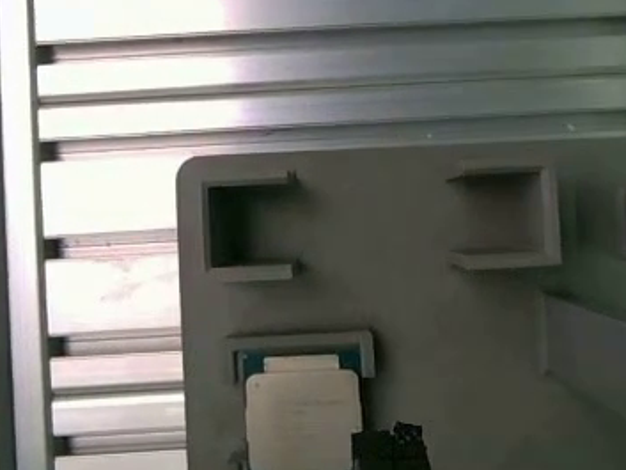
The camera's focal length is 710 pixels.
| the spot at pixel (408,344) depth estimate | 11.1 inches |
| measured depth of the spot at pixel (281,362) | 10.7 inches |
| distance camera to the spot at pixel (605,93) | 11.2 inches |
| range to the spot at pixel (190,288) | 11.2 inches |
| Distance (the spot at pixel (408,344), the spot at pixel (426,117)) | 3.6 inches |
